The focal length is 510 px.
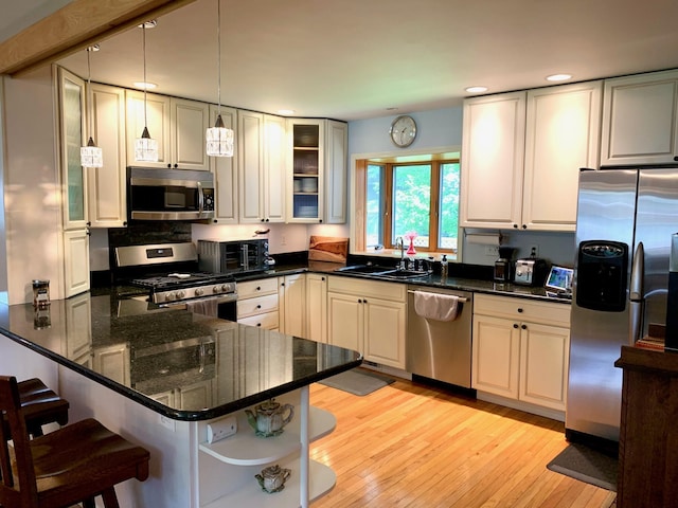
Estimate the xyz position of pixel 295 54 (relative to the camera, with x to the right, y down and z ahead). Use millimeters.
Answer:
(-255, -1158, 2979)

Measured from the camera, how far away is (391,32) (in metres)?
2.57

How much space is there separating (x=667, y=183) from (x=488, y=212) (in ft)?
4.40

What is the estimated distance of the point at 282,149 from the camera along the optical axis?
4.99m

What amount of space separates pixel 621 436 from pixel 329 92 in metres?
2.98

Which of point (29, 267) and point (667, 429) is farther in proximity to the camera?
point (29, 267)

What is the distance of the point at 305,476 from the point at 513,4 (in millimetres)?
2081

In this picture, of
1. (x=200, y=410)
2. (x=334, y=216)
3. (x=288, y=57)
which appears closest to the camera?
(x=200, y=410)

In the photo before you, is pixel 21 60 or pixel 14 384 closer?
pixel 14 384

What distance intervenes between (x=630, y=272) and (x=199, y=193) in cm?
316

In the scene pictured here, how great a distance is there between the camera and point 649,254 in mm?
2980

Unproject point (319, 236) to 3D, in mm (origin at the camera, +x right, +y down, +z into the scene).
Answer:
(-212, -189, 5551)

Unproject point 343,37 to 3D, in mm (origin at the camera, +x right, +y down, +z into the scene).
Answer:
(25, -1121, 2658)

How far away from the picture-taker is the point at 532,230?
3.91 m

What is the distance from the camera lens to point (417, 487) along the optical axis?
9.12 ft

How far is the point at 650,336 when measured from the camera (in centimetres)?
257

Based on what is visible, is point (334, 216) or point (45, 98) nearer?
point (45, 98)

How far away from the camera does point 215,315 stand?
4031 mm

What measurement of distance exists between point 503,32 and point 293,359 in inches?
75.0

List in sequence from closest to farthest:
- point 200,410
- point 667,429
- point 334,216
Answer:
point 200,410
point 667,429
point 334,216

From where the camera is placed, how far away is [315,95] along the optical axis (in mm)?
4059

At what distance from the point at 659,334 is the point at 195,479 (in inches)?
89.2

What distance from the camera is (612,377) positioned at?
3.17m
